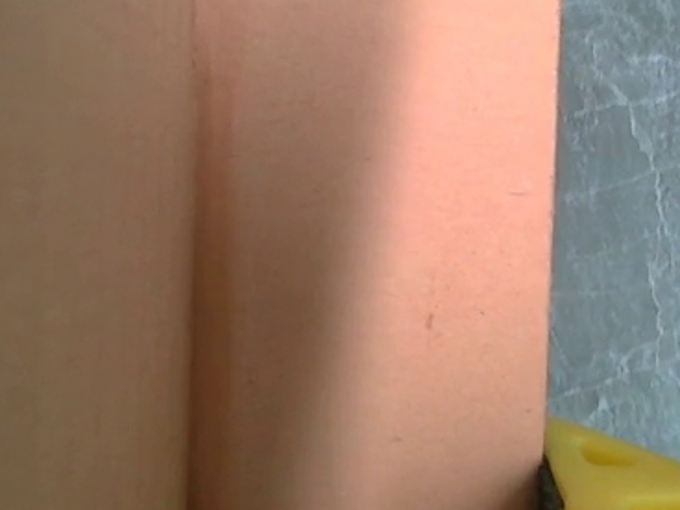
What is the distance between the camera and the surface at <222, 248>? Tell me briefly.
74 millimetres.
The surface at <640, 119> from the surface at <586, 265>, distance? Answer in a sentence.
The distance is about 36 millimetres.
For the surface at <640, 274> and the surface at <462, 157>, which is farther from the camera? Tell me briefly.
Probably the surface at <640, 274>.
